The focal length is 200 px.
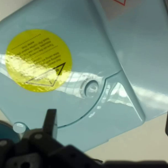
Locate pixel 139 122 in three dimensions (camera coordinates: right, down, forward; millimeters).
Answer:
(64, 44, 239)

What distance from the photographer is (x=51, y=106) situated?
0.718 feet

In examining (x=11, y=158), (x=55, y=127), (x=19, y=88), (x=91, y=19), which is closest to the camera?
(x=11, y=158)

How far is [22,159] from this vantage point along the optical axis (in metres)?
0.109

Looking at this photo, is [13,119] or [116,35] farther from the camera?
[13,119]

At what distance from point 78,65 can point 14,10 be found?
8.96 inches

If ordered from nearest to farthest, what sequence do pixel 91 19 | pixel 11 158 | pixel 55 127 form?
pixel 11 158
pixel 55 127
pixel 91 19

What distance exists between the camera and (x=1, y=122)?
1.515 ft

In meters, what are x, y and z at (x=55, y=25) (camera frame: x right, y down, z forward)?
(-0.026, -0.053, 0.183)

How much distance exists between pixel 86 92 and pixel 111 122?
0.165 ft

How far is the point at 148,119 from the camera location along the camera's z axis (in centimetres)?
24.5

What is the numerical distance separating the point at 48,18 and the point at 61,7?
1.5 centimetres

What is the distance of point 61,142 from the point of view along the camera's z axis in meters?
0.242

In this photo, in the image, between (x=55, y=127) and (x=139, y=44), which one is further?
(x=139, y=44)

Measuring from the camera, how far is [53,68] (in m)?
0.200

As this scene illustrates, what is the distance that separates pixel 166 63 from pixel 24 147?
168 mm

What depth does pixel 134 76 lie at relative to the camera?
21.8 cm

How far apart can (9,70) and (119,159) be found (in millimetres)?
434

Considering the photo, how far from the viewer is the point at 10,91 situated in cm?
20.9

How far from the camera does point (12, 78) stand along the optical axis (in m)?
0.202

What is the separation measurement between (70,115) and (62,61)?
0.063m

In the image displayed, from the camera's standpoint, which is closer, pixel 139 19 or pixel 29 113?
pixel 139 19

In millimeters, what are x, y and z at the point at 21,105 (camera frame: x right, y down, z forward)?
(-68, 24, 217)
